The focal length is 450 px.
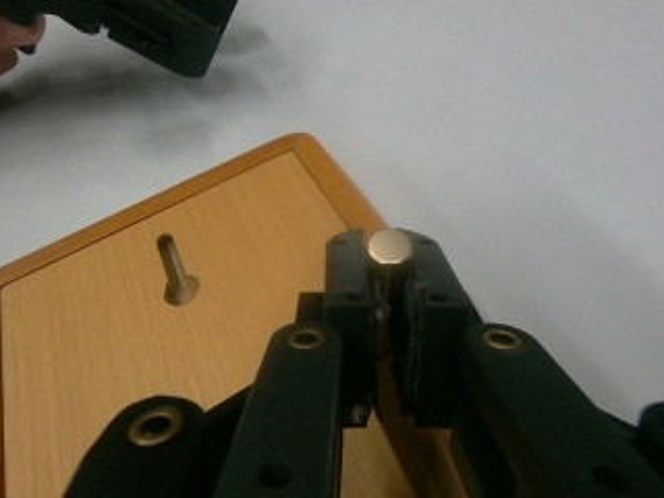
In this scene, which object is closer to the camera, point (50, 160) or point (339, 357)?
point (339, 357)

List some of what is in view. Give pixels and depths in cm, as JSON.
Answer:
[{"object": "brass-headed pin", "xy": [389, 247], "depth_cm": 9.1}]

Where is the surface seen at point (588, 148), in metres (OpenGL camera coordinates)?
(0.092, 0.036, -0.161)

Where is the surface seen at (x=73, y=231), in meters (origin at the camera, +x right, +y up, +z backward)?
(-0.102, 0.007, -0.176)

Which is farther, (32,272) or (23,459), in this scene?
(32,272)

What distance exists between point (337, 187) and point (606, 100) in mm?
111

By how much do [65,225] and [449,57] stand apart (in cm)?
18.0

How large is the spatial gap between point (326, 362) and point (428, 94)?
6.13 inches

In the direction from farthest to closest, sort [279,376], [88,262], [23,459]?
[88,262] → [23,459] → [279,376]

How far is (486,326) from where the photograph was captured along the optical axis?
0.076 meters

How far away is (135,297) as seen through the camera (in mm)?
150

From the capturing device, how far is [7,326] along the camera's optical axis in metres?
0.151

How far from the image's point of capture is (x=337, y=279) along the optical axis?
0.084 m

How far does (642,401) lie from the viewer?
11.1 centimetres

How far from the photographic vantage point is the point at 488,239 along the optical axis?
0.476 feet

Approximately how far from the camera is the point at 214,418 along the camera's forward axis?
6.4 centimetres

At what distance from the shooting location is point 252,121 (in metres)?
0.201

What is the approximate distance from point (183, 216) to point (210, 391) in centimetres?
7.5
